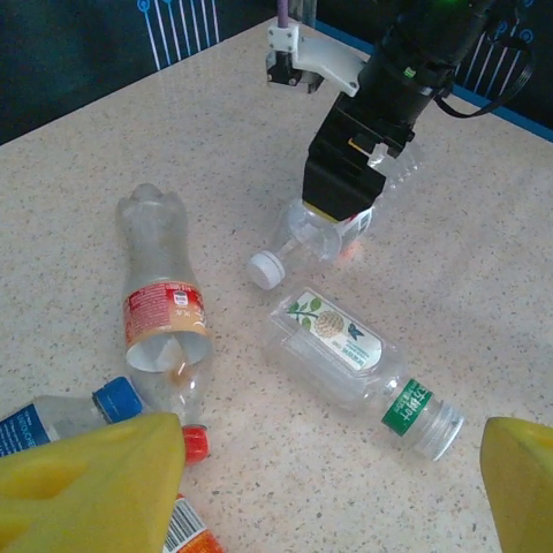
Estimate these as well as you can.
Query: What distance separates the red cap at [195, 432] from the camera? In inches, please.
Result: The distance between the lens and the red cap at [195, 432] is 12 inches.
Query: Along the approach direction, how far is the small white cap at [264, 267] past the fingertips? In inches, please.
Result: Along the tool axis, the small white cap at [264, 267] sits beyond the tool tip by 11 inches.
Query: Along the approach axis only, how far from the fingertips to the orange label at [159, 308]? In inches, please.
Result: The fingertips would come level with the orange label at [159, 308] after a forward move of 8 inches.
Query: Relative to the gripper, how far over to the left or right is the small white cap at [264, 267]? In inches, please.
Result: The horizontal offset in the image from the tool tip to the small white cap at [264, 267] is 2 inches to the left.
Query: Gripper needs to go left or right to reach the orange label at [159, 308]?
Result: In the photo, the orange label at [159, 308] is found to the left of the gripper.
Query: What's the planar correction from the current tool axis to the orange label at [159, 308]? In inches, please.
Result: In the gripper frame, pointing the fingers straight at the orange label at [159, 308] calls for a shift of 5 inches to the left and 4 inches down.
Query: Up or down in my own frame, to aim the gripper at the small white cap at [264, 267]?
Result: In the tool frame, the vertical direction toward the small white cap at [264, 267] is down.
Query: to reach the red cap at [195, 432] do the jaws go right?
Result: No
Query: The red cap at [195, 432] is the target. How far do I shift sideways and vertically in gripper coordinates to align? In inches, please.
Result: To line the gripper up with the red cap at [195, 432] in its own frame, it should move 4 inches to the left and 6 inches down.
